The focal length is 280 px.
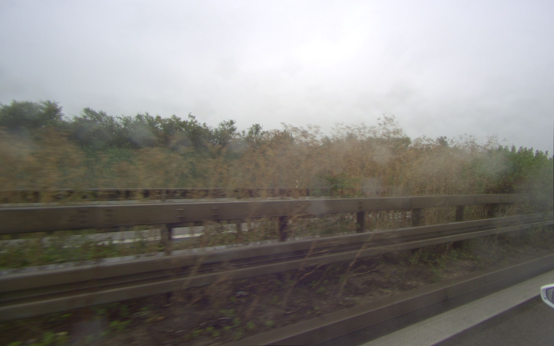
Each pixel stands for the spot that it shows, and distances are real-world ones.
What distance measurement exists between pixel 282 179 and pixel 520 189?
215 inches

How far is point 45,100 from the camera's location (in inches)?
938

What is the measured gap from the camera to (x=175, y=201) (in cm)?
309

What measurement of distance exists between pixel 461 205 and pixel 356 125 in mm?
2949

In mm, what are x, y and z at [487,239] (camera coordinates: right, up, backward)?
(4415, -1303, -6018)

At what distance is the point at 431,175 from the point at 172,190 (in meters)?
4.10

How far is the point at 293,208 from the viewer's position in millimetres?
3195

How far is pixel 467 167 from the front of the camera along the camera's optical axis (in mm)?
5532

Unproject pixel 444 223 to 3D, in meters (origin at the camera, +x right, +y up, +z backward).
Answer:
(2.69, -0.77, -4.63)

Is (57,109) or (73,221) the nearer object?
(73,221)

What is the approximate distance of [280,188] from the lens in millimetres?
3859

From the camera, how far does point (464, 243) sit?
5389 mm

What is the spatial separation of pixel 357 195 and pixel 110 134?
2676cm

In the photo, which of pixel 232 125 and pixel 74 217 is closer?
pixel 74 217

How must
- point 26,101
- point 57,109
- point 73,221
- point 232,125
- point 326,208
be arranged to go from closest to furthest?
point 73,221 → point 326,208 → point 26,101 → point 57,109 → point 232,125

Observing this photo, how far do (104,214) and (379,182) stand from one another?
3.94 metres

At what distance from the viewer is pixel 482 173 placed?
5.94 metres

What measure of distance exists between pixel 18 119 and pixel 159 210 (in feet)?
90.1

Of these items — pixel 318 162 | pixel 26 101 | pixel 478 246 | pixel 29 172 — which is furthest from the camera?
pixel 26 101

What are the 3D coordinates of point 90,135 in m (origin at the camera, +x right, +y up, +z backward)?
(-16.39, 3.27, -24.65)

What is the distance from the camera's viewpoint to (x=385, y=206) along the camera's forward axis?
435cm

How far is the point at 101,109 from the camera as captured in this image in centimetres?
2504

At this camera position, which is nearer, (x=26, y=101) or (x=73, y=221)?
(x=73, y=221)
